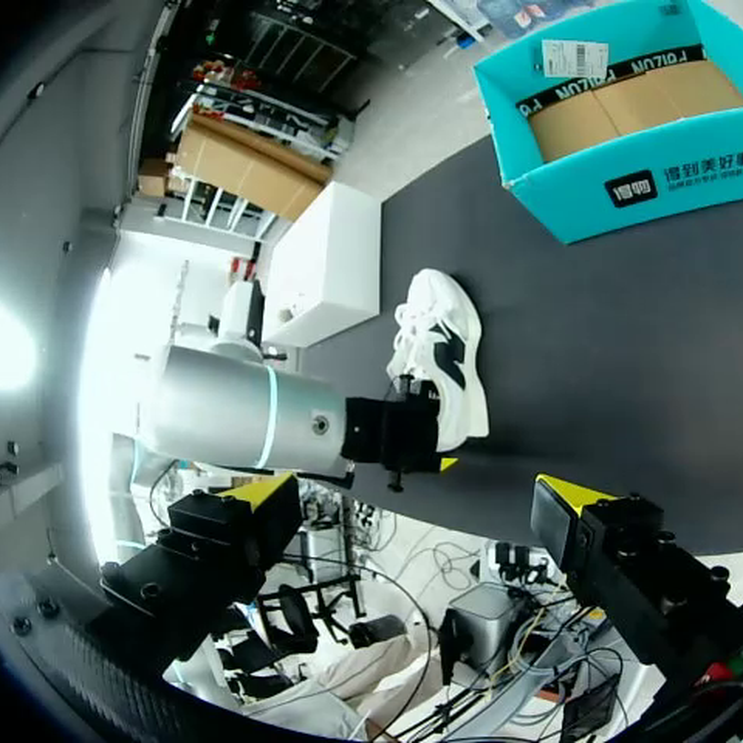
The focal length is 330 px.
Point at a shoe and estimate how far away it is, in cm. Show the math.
Location: (440, 356)
Edge pixels: (388, 364), (476, 357)
Size in the image = sqrt((476 - 388)**2 + (364 - 357)**2) = 88 px
Actual size ~ 13.0 cm
Depth = focal length * actual size / size in the image = 330 * 13.0 / 88 = 48.8 cm
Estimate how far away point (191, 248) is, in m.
4.044
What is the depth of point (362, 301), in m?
0.661
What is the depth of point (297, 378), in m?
0.290
